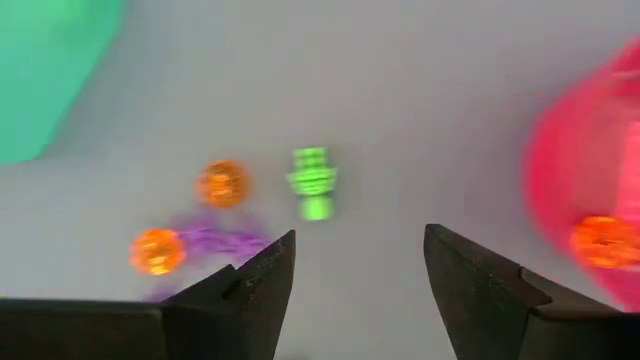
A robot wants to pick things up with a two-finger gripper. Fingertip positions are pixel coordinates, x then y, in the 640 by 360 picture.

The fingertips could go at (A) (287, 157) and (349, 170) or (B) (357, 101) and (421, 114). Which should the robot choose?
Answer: A

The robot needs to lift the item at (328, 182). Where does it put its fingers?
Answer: [[307, 240], [328, 123]]

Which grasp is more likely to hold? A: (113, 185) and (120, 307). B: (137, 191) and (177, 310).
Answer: B

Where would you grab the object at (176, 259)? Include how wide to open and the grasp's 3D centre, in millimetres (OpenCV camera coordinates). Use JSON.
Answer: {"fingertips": [[163, 205], [163, 291]], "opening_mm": 47, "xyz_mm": [-84, 35, 171]}

